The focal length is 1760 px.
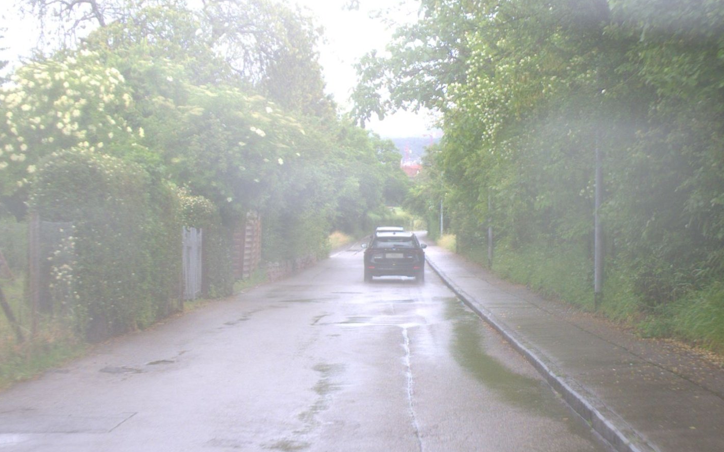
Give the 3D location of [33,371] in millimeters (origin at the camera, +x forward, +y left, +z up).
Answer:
(16956, 3164, -1392)

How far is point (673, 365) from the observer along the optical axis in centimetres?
1634

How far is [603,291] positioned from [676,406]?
1565 cm

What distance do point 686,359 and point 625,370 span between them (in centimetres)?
93

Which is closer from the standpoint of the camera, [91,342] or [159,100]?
[91,342]

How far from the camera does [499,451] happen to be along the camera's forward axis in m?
11.7

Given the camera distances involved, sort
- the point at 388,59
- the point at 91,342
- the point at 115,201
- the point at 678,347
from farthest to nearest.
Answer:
1. the point at 388,59
2. the point at 115,201
3. the point at 91,342
4. the point at 678,347

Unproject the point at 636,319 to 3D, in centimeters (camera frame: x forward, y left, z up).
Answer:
(2387, -374, -126)

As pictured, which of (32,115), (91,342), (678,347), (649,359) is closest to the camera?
(649,359)

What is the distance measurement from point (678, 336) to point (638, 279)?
21.1 feet

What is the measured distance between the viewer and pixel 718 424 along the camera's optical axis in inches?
465

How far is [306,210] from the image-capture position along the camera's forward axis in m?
57.0

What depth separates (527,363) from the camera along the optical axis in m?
18.6

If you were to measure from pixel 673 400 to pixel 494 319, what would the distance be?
47.8 feet

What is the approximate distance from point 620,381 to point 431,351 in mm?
5942

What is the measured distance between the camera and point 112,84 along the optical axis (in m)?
37.5

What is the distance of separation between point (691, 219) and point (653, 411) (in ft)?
28.2

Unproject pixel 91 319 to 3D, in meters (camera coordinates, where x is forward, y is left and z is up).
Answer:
(20.18, 3.09, -1.06)

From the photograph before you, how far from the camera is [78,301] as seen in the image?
66.9ft

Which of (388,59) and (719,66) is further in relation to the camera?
(388,59)

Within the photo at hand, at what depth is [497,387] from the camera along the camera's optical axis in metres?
16.2

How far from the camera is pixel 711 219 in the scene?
20870mm

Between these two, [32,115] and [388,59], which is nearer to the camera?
[388,59]
